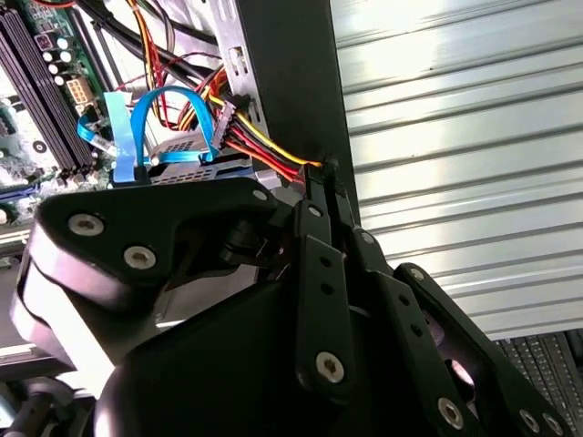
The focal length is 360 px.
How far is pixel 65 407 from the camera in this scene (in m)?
0.57

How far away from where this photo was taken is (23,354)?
26.1 cm

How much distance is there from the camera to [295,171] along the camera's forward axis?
0.17 m

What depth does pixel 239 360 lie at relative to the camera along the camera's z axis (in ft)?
0.22

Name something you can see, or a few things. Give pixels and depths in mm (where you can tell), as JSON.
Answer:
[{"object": "disk", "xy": [182, 151], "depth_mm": 281}, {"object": "blue data cable", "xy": [138, 120]}]

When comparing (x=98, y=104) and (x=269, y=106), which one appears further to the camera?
(x=98, y=104)

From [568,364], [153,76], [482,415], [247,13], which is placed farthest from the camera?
[568,364]

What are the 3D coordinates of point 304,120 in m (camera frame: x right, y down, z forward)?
(0.007, -0.045, 0.169)

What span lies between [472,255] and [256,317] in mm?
424

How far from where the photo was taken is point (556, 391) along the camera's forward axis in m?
0.63

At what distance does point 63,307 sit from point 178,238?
2.9 centimetres

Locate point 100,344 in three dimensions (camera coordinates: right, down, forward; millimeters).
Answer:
(-34, 23, 64)

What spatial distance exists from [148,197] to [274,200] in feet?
0.14

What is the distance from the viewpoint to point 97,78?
31.3cm

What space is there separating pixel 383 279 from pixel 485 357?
0.03 m

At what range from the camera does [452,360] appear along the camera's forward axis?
103 millimetres

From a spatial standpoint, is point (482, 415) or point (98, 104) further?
point (98, 104)

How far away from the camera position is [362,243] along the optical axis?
12.2cm
